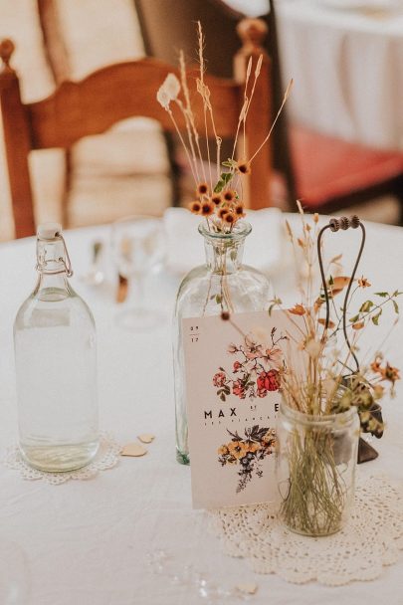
the glass vase with dried flowers located at (217, 219) real-world length - 0.46 meters
width of the mason jar located at (315, 469) - 0.08 meters
the mason jar located at (315, 469) end-to-end length - 0.12 meters
the floral table card span - 0.20 meters
